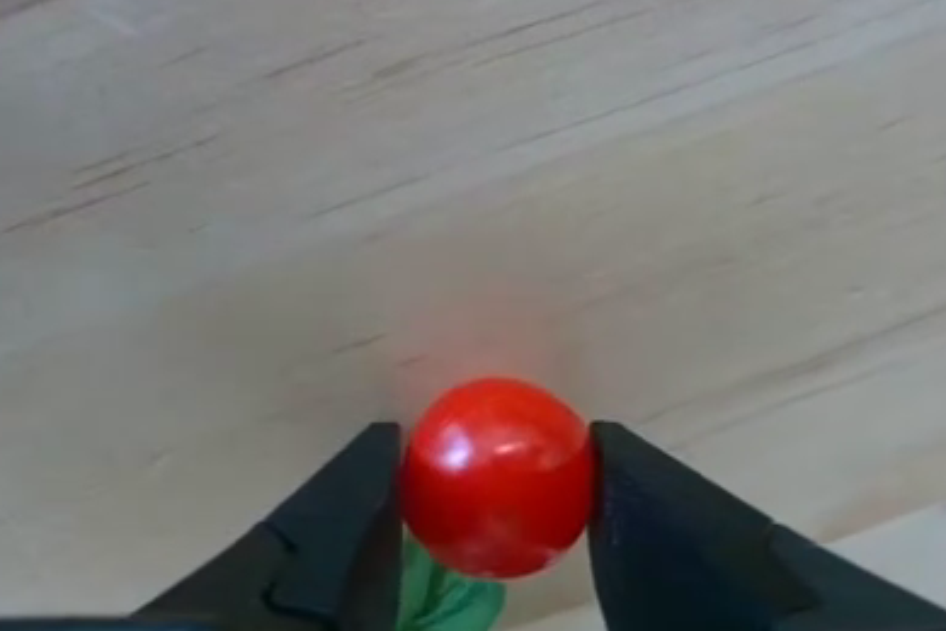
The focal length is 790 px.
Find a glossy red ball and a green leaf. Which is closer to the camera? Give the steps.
Glossy red ball: pixel (503, 462), depth ≈ 9.4 cm
Green leaf: pixel (447, 607), depth ≈ 12.2 cm
Depths: 9.4 < 12.2
Closer: glossy red ball
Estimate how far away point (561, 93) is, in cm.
9.1
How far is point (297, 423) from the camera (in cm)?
10.6
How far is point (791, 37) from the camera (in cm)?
9.4
